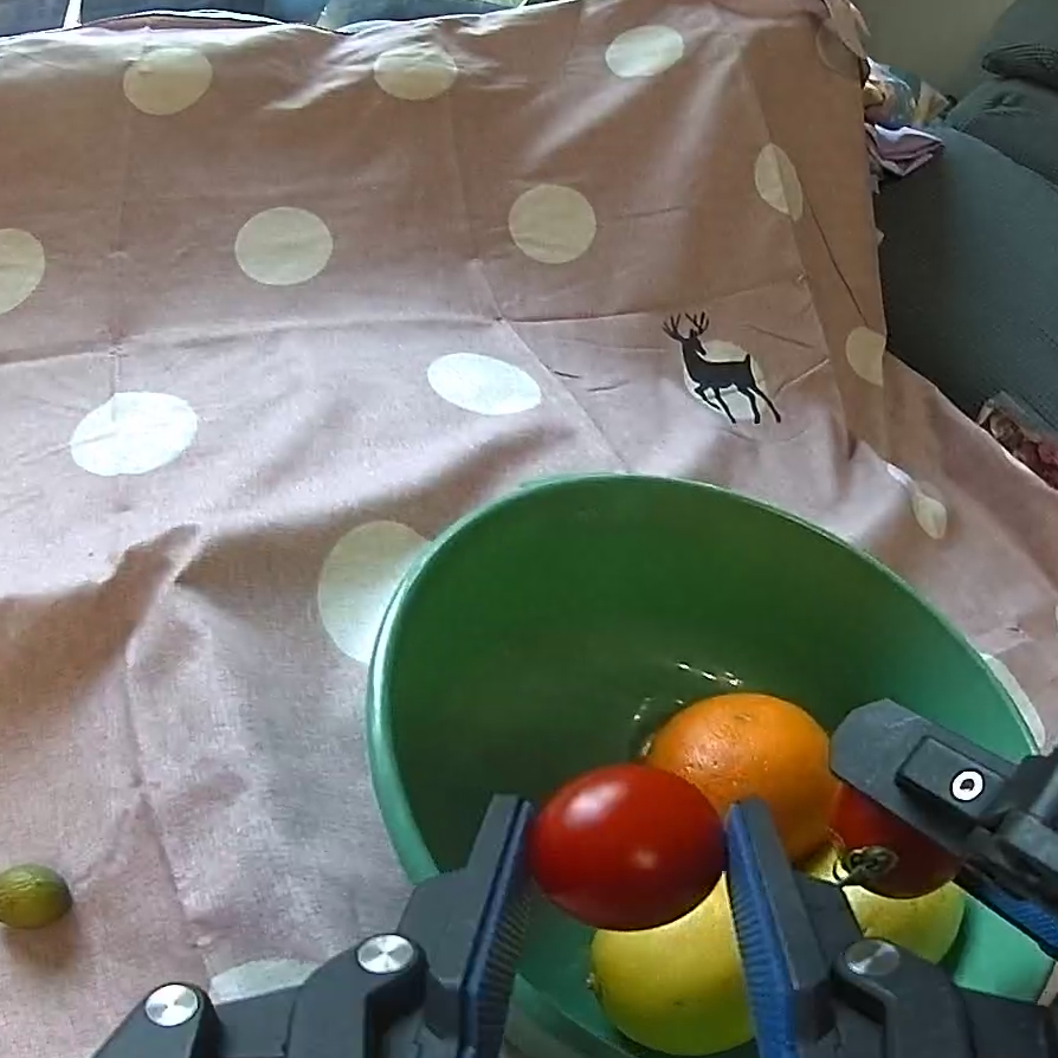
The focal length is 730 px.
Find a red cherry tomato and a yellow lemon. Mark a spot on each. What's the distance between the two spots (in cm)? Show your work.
Red cherry tomato: at (626, 846), depth ≈ 10.8 cm
Yellow lemon: at (672, 971), depth ≈ 15.4 cm
Gap in the image plane ≈ 4.5 cm
Depth gap = 15.4 − 10.8 = 4.6 cm
Straight-line distance = √(gap in the image plane² + depth gap²) = √(4.5² + 4.6²) = 6.4 cm
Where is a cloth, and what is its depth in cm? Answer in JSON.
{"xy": [162, 336], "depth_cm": 31.5}
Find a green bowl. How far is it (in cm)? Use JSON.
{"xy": [505, 620], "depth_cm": 21.7}
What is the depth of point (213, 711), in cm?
17.4
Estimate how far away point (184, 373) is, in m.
0.306
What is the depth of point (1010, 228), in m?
0.588
